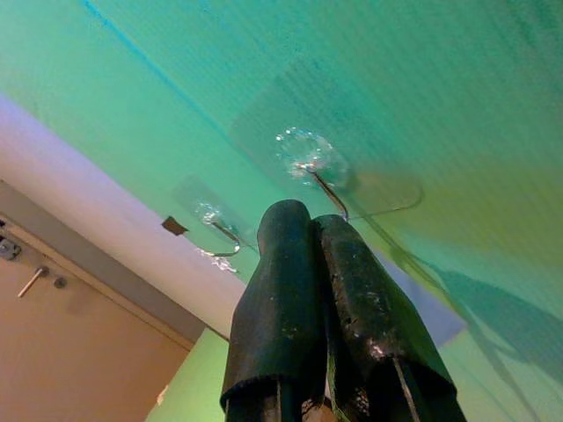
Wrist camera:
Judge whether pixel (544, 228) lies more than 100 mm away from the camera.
no
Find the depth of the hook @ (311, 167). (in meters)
0.109 m or so.
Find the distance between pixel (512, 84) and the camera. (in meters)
Estimated at 0.060 m.
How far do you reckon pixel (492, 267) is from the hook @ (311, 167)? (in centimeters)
My estimate is 5.7 cm.
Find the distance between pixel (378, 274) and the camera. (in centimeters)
Its depth is about 6.8 cm.
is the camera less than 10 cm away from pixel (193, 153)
no
